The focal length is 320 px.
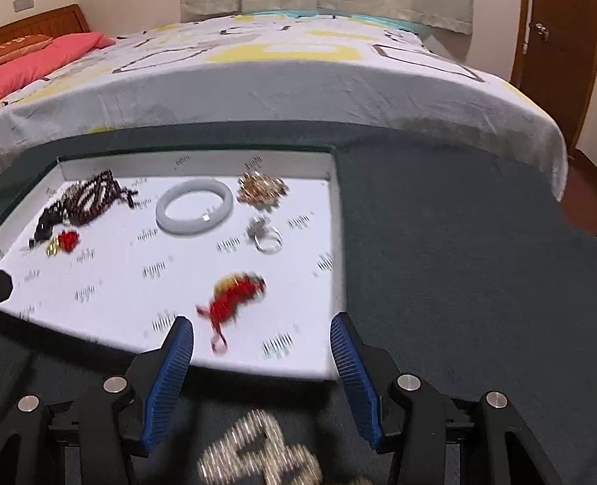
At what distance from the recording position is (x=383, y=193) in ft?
0.959

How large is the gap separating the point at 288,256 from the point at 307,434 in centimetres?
12.3

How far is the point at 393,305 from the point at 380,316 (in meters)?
0.013

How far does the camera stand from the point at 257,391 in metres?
0.153

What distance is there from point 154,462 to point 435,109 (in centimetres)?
49.8

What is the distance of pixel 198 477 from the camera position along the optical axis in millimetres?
117

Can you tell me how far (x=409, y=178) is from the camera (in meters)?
0.320

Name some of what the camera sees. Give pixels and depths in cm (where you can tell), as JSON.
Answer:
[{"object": "gold brooch", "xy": [262, 190], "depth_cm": 26.0}, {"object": "pearl ring", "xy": [266, 235]}, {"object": "gold charm", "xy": [235, 298], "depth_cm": 18.8}, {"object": "pale gold chain", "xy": [284, 470]}, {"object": "white bangle", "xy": [194, 208]}]

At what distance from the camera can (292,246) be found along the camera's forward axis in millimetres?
230

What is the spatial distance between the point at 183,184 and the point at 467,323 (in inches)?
10.32

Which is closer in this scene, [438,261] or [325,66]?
[438,261]

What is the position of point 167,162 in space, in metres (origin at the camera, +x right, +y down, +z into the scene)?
(-0.130, -0.081, 0.290)

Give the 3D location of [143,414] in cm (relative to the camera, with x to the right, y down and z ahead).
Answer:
(-3.7, 4.3, 6.2)

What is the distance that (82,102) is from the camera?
44.8 centimetres

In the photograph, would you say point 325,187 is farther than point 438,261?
Yes

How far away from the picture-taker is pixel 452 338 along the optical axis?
7.02 inches

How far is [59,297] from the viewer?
0.186 m

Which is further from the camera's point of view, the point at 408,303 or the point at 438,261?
the point at 438,261
